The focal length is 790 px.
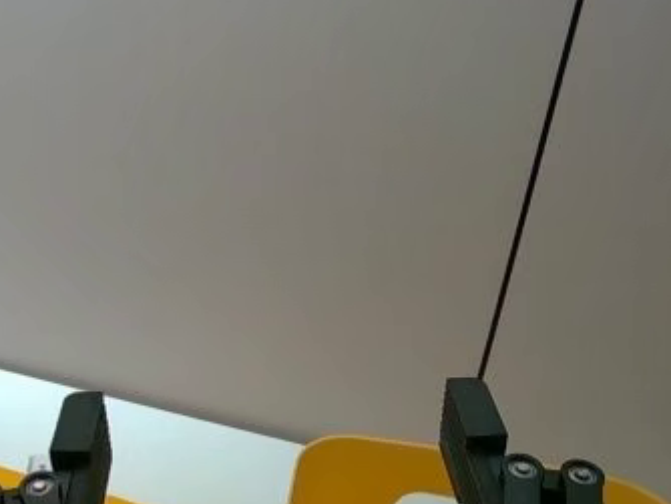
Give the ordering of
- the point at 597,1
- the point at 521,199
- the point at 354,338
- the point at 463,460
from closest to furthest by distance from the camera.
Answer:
the point at 463,460 < the point at 597,1 < the point at 521,199 < the point at 354,338

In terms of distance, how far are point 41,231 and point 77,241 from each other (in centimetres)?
2.9

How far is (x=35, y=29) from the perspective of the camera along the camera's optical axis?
50.9 cm

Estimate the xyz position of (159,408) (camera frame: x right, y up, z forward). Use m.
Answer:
(-0.141, -0.126, 0.617)

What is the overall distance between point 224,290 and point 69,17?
21.3 cm

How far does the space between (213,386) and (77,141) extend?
0.212 m

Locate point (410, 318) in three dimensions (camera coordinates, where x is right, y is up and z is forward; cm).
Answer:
(5.1, -4.6, 55.6)

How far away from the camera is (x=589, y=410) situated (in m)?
0.563

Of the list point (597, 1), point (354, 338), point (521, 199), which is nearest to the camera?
point (597, 1)

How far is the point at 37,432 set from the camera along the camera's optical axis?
552 millimetres

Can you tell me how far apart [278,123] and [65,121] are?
0.151 metres

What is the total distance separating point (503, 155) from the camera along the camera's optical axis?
0.497 m

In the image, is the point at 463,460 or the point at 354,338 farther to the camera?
the point at 354,338

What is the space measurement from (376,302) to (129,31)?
0.244m

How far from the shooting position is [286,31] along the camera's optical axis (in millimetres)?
484

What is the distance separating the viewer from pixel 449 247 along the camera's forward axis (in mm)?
530

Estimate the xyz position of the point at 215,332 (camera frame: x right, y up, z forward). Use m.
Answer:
(-0.090, -0.060, 0.584)

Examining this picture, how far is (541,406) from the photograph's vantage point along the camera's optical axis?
56.9 centimetres

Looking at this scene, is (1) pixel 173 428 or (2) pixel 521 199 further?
(1) pixel 173 428

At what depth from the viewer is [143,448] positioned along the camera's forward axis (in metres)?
0.560

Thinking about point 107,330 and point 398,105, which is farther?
point 107,330

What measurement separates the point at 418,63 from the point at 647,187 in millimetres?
152

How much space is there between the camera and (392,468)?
1.412 ft
